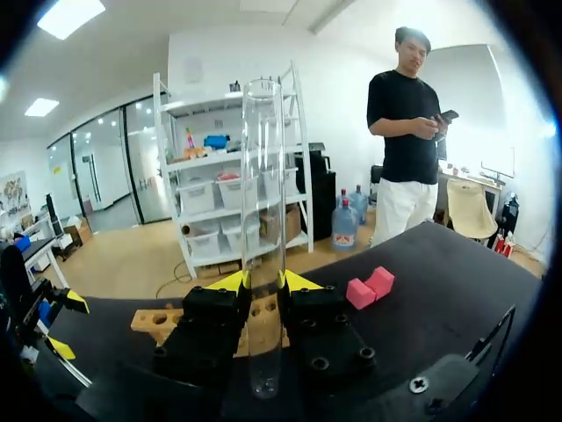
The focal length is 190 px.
lens-to-spot at pixel (222, 57) distance (m): 1.4
camera range to the tube near (263, 220) (m): 0.1
the spot at pixel (133, 289) depth from viewpoint (m): 1.3
the spot at pixel (314, 188) depth (from camera) (m): 1.7
the spot at pixel (202, 224) camera range (m): 1.7
3D distance between the tube near (263, 220) and the rack near (158, 320) (m): 0.2
the spot at pixel (149, 185) camera depth (m): 2.9
